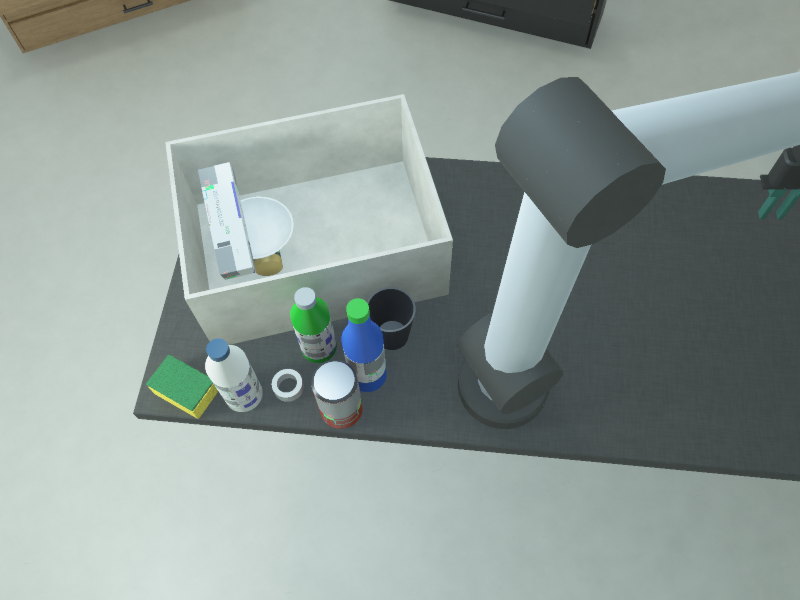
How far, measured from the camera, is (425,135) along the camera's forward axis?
2290mm

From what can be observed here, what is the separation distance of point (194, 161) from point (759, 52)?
2017 millimetres

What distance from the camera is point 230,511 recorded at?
176.1cm

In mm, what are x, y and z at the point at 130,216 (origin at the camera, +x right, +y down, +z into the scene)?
(-793, -246, 2170)

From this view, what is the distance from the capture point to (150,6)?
254.1 centimetres

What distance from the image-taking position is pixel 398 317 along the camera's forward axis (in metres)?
1.211

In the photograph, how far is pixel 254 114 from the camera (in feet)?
7.696

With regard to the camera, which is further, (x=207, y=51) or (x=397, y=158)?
(x=207, y=51)

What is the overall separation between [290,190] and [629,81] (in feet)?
4.849

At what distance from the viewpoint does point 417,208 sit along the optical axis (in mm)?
1330

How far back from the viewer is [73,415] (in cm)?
188.3

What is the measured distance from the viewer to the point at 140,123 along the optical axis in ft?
7.672

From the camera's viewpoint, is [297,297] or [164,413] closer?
[297,297]

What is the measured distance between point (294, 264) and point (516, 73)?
1.428 meters

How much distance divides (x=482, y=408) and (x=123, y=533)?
3.514 ft

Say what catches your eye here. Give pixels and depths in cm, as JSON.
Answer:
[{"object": "cup", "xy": [392, 315], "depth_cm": 121.0}, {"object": "bottle", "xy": [313, 326], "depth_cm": 108.4}]

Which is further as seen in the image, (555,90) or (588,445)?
(588,445)

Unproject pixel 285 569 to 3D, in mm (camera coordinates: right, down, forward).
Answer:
(-263, 620, 1696)
